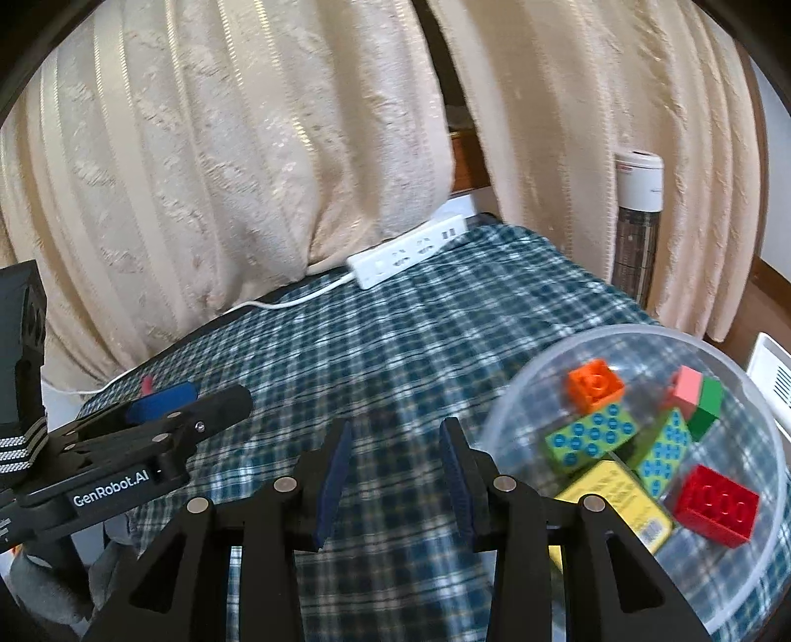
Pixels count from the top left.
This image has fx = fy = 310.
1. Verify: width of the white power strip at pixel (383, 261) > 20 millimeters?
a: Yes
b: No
a
